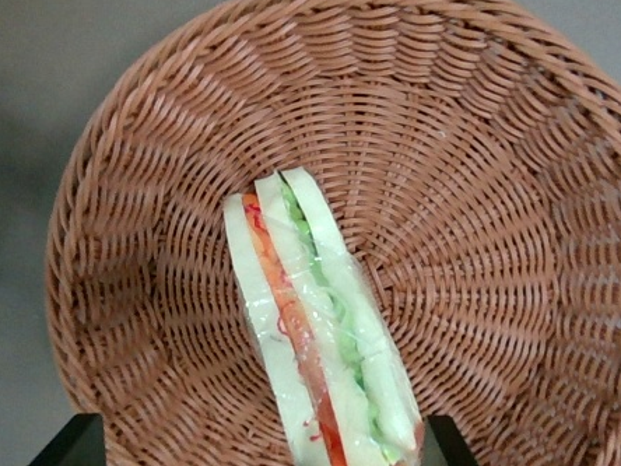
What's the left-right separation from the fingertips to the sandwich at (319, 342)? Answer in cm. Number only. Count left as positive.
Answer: -1.7
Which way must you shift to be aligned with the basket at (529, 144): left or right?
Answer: right
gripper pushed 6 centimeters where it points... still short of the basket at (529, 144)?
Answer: yes
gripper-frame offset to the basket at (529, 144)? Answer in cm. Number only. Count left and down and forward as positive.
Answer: [-12.1, -8.5, 11.6]
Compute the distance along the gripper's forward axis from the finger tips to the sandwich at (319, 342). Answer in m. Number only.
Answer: 0.051
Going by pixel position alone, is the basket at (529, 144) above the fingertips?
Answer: yes
